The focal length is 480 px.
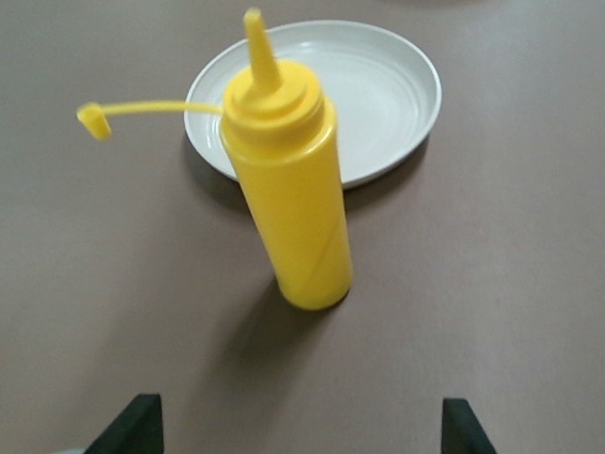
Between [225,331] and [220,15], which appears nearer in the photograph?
[225,331]

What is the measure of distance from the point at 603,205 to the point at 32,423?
37.3cm

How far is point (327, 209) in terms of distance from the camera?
215mm

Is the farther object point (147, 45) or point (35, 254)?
point (147, 45)

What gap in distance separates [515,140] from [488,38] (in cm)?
13.4

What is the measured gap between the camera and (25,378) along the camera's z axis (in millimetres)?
287

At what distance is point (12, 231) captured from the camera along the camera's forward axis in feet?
1.172

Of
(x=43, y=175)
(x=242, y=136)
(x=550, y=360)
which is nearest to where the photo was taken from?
(x=242, y=136)

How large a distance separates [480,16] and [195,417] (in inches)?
16.87

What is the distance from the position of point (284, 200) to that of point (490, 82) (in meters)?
0.278

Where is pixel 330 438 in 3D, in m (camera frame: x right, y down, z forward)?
(0.014, 0.109, 0.242)

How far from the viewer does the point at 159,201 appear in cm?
35.7

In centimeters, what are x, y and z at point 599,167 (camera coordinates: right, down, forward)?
(21.3, -4.3, 32.6)

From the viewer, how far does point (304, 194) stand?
0.200 meters

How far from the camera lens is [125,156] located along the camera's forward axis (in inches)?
15.39

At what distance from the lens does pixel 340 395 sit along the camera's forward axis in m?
0.255

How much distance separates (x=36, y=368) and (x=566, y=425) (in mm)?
297

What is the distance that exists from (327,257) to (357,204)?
9.4 centimetres

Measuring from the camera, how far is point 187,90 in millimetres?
433

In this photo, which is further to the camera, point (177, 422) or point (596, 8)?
point (596, 8)

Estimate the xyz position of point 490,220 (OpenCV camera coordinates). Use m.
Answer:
(0.126, -0.005, 0.311)

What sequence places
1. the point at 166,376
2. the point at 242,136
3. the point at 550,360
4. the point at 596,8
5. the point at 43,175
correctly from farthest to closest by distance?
the point at 596,8, the point at 43,175, the point at 166,376, the point at 550,360, the point at 242,136

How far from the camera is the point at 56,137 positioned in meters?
0.414
